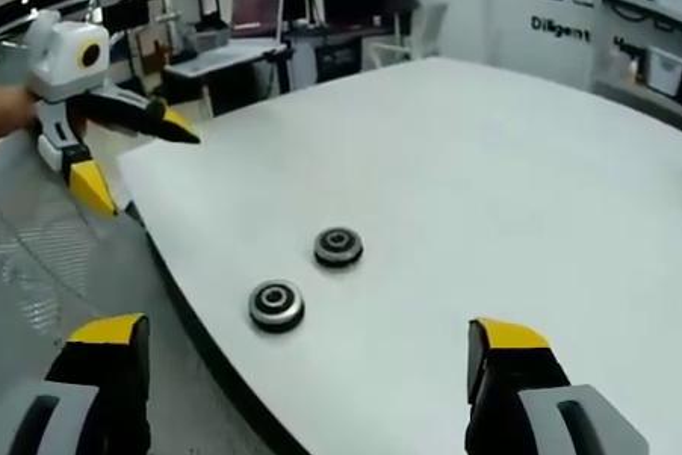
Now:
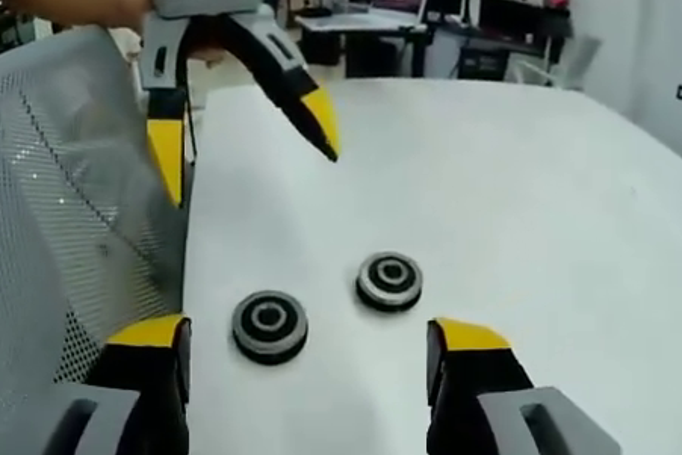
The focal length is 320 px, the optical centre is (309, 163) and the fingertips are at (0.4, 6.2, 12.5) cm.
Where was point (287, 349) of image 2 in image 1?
[295, 315]
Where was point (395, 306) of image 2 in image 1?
[347, 260]
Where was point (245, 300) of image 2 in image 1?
[253, 291]
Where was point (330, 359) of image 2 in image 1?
[323, 312]
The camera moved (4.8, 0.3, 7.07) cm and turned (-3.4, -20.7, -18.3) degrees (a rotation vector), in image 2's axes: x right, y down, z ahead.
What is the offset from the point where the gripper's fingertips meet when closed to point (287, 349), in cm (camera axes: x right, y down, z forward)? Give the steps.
In image 1: (295, 315)
Lens distortion: noticeable, but triangulation still works here
With the camera's turn undone = (295, 315) rotated by (3.4, 20.7, 18.3) degrees = (365, 302)
Shift in x = 365 - 287 = 78 px
Pixels from centre = 365 - 309 = 56 px
Depth = (focal length * move right - pixels from centre * move ahead) / shift = (320 * 4.8 - 56 * 7.07) / 78 = (1536 - 395.92) / 78 = 1140.08 / 78 = 14.6 cm
Right of the camera: about -1.1 cm
Down from the camera: about 9.7 cm
Offset = (right, down, depth) - fingertips = (-1.1, 9.7, 14.6) - (0.4, 6.2, 12.5) = (-1.5, 3.5, 2.1) cm
Is that point where the fingertips would close? no
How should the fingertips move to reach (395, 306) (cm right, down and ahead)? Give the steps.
In image 1: (347, 260)
Lens distortion: too large to triangulate
Depth: about 17.6 cm
Right of the camera: about 5.2 cm
Down from the camera: about 8.7 cm
Offset = (right, down, depth) - fingertips = (5.2, 8.7, 17.6) - (0.4, 6.2, 12.5) = (4.8, 2.5, 5.1) cm
Is that point where the fingertips would close? no
